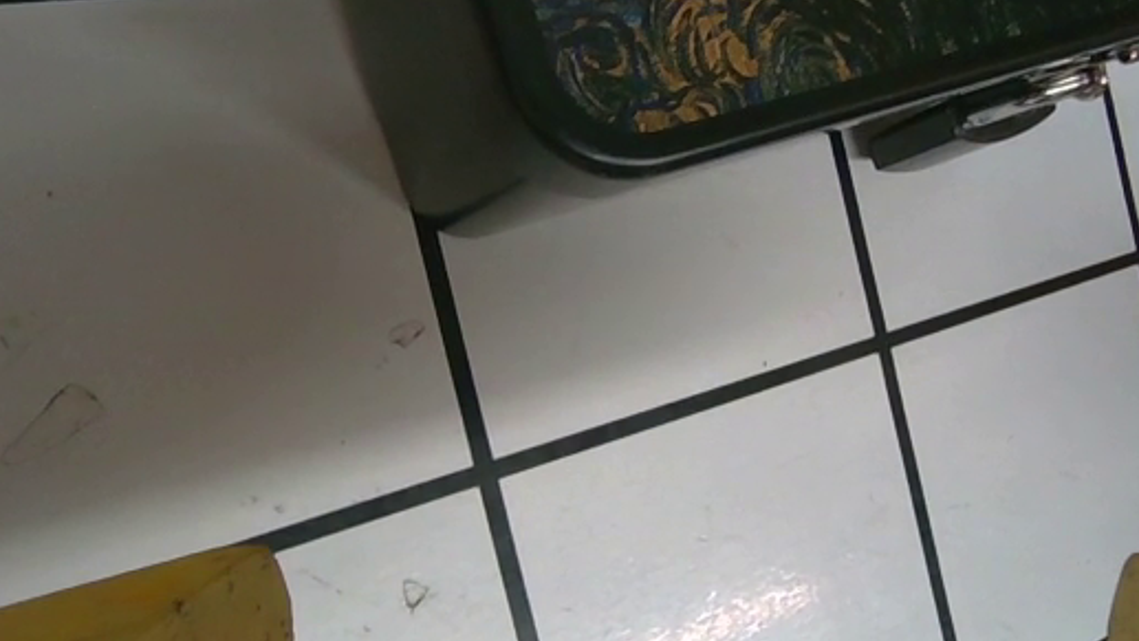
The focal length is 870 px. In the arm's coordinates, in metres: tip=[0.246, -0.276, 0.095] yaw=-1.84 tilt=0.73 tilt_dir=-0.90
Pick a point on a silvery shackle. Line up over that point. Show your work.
Silvery shackle: at (1067, 84)
Where the gripper would land: (491, 491)
Offset right in the picture ≈ 0.094 m
Offset up in the picture ≈ 0.078 m
Picture right, in the arm's axes = (cos(yaw), sin(yaw)) = (cos(-1.84), sin(-1.84)) = (-0.266, -0.964)
Picture up, in the arm's axes = (-sin(yaw), cos(yaw)) = (0.964, -0.266)
Move = offset right × picture right + offset up × picture up = 0.094 × (-0.266, -0.964) + 0.078 × (0.964, -0.266) = (0.050, -0.111) m
Goal = tip + move = (0.246, -0.276) + (0.050, -0.111) = (0.296, -0.387) m
Distance to move = √(0.050² + (-0.111)²) = 0.122 m
Already lined up (within 0.02 m)? 0.122 ≥ 0.02, so no
